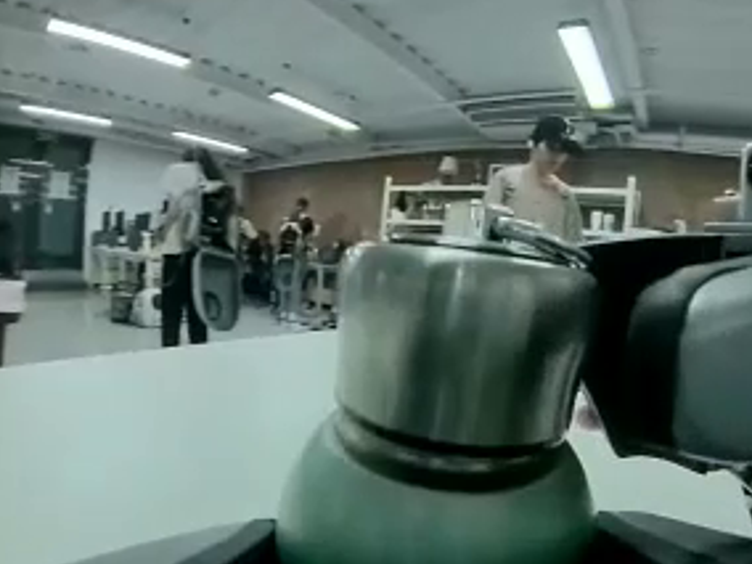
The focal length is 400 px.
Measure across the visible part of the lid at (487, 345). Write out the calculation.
True span ≈ 5.0 cm
Opposite edges: (342, 337), (582, 351)
Span in pixels = √((582 − 342)² + (351 − 337)²) = 240 px
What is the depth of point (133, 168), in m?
4.633
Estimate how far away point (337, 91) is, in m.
4.258
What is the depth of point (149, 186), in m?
4.772
